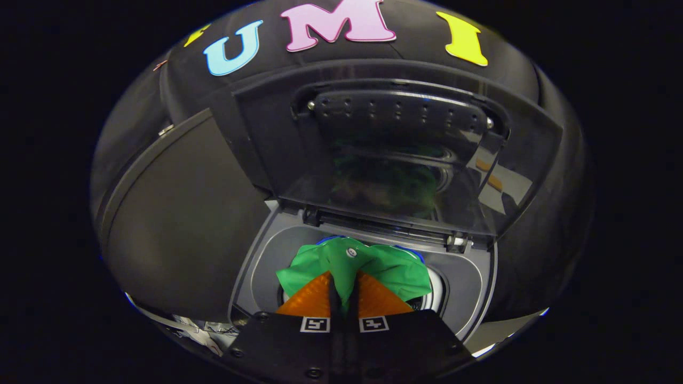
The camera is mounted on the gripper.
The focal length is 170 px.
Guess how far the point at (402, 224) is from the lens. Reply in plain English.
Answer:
The estimated depth of the point at (402, 224) from the camera is 24.6 centimeters.
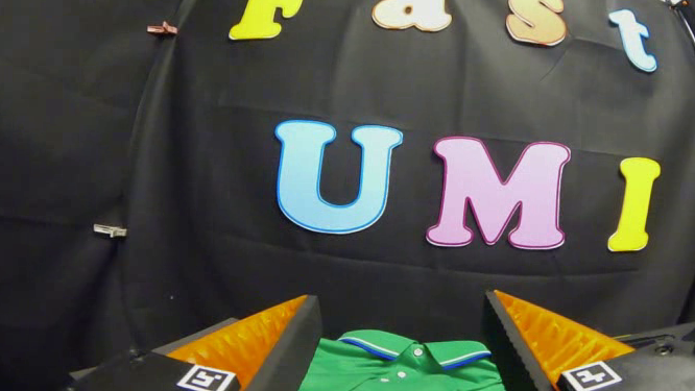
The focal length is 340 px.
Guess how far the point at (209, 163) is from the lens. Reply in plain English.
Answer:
The estimated depth of the point at (209, 163) from the camera is 86.3 centimeters.
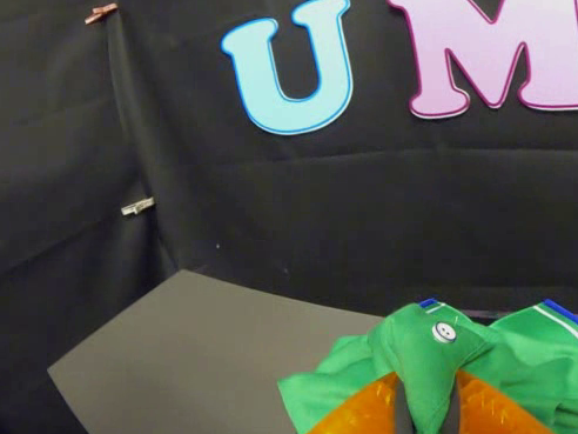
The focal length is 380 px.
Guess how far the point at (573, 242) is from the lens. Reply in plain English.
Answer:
The estimated depth of the point at (573, 242) from the camera is 58.3 centimeters.
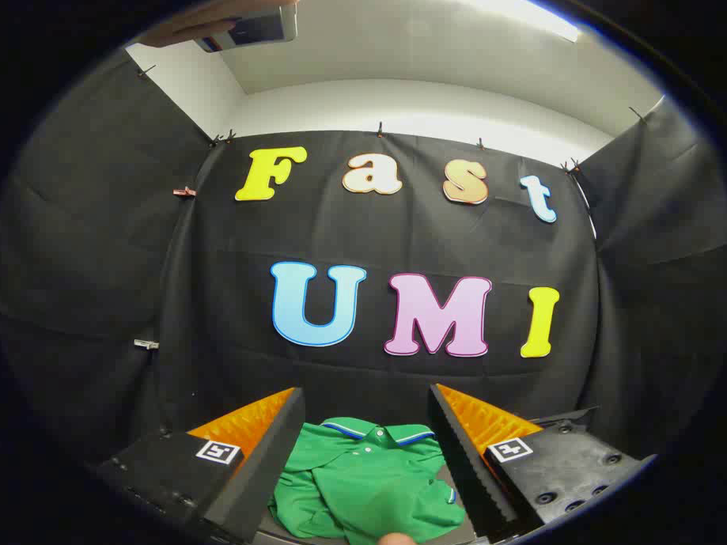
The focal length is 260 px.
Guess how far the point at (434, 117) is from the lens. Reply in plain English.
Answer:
The estimated depth of the point at (434, 117) from the camera is 105.3 centimeters.
